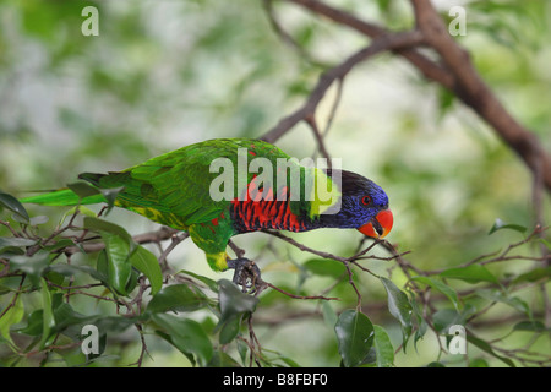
Give the depth of the rainbow lorikeet relative to the camera.
Answer:
I'd estimate 56.0 cm.
Distance of pixel [174, 174] from camera < 100 cm?
Answer:
yes
Please tell me the depth of pixel [370, 210] as seen from the camera.
Answer:
Estimated at 55.2 cm.
Looking at this photo, what's the depth of pixel [277, 178]?
Answer:
Estimated at 55.9 cm.
Along the viewing direction, how far away is pixel [329, 196]?
Answer:
Roughly 55.7 cm from the viewpoint.
